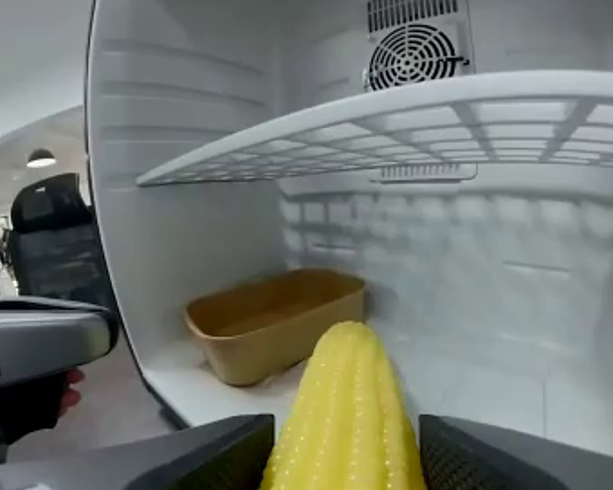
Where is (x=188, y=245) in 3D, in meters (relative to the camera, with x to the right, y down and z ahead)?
(-0.121, 0.000, 0.273)

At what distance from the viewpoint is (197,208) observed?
0.278 metres

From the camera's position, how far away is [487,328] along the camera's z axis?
0.212 meters

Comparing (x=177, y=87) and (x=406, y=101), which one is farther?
(x=177, y=87)

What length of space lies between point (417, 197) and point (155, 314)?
277 millimetres

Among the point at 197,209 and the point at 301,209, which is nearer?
the point at 197,209

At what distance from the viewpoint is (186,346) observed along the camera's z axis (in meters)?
0.261

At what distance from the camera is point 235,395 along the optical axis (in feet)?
0.635

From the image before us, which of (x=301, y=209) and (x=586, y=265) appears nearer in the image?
(x=586, y=265)

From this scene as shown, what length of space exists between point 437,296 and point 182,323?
0.855 feet

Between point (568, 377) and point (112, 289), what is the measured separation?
0.401 m

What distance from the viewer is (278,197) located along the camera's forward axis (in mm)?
356

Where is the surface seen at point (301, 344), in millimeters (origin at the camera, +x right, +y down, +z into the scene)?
(-5, 84, 220)

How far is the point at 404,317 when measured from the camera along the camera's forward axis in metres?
0.272

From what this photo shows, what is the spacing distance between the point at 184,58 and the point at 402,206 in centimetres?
26.6

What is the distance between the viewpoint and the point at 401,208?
10.20 inches

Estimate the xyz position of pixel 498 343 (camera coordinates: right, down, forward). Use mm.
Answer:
(178, 90, 204)

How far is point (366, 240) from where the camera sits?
0.955 ft

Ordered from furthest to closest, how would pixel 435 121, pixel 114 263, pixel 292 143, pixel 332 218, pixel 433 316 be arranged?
pixel 332 218 → pixel 433 316 → pixel 114 263 → pixel 292 143 → pixel 435 121

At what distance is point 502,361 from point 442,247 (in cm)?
11.9

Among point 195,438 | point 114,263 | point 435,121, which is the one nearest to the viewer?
point 195,438

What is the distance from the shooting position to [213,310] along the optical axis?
28.4cm

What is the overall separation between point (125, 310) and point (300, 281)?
0.197m
